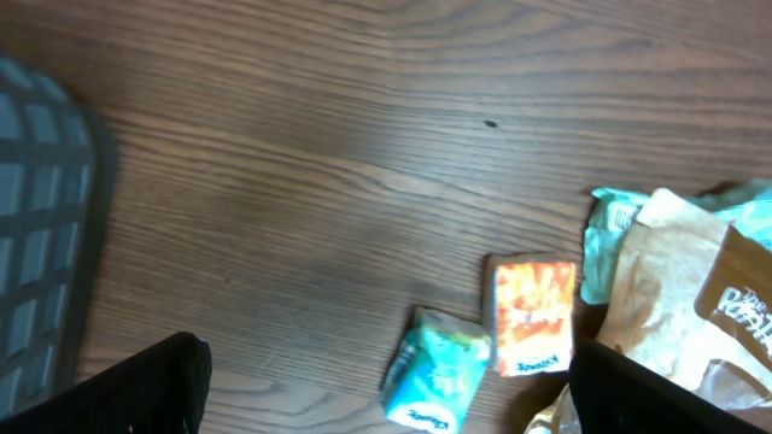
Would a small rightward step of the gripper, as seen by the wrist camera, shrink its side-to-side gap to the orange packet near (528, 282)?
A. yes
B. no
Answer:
A
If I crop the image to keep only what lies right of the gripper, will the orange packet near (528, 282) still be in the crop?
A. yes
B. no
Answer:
A
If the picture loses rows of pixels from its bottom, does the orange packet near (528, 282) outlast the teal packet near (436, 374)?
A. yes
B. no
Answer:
A
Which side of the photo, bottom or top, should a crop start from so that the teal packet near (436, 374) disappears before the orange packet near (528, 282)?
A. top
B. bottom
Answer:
B
